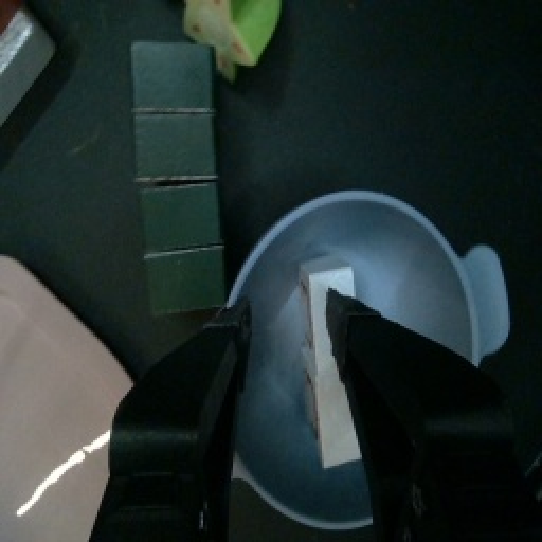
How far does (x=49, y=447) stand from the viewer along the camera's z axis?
21.3cm

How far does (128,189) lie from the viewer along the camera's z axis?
0.687 ft

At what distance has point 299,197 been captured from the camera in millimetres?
226

